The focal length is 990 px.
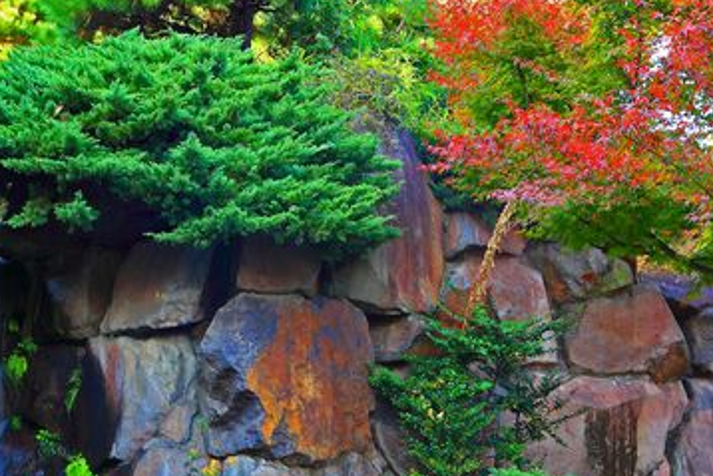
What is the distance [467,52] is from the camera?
7885mm

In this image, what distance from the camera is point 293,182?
7.53m

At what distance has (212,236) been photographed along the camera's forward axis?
23.6ft

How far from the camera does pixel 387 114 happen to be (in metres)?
9.35

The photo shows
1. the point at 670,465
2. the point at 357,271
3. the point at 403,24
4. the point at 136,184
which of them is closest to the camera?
the point at 136,184

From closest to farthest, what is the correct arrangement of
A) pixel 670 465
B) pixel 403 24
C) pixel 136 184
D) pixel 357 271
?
pixel 136 184
pixel 357 271
pixel 670 465
pixel 403 24

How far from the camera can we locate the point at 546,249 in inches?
394

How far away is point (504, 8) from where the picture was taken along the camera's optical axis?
24.7 feet

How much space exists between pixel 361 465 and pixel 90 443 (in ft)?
7.10

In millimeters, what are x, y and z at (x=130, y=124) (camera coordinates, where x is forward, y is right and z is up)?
(7341, -1671, 834)

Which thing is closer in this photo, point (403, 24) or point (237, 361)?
point (237, 361)

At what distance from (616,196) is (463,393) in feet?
8.53

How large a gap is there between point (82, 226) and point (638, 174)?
379cm

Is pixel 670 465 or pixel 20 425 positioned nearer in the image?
pixel 20 425

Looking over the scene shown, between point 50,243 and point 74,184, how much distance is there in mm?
738

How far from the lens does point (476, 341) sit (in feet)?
27.8

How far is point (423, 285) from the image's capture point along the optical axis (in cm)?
894

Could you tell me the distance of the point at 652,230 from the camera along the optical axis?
694 cm

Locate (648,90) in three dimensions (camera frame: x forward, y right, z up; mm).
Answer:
(6276, 1789, 897)

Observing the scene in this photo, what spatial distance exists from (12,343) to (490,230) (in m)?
4.55

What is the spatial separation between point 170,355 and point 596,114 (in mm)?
3636

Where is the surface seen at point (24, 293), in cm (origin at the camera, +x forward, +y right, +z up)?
(839, -285, -48)
